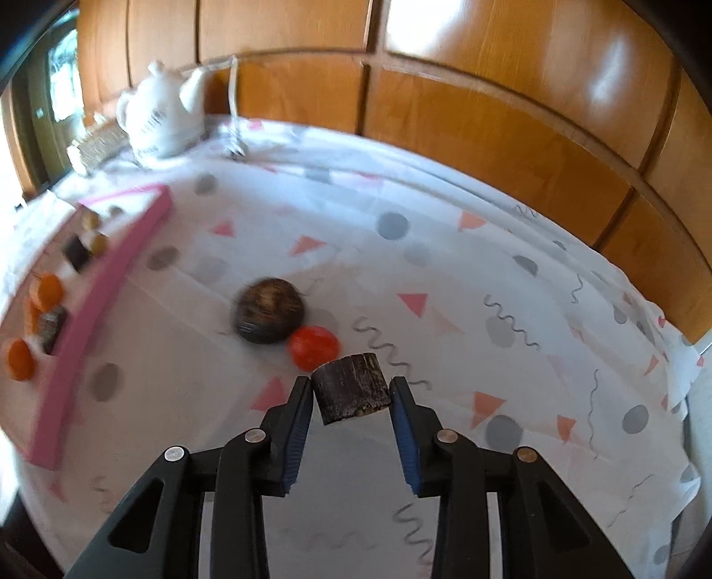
The distance from the camera to the tomato at (312, 346) comes out to 15.6 cm.
The dark round fruit at (268, 310) is roughly 4.6 cm across.
By my estimate, the dark round fruit at (268, 310) is 16.3 cm from the camera.
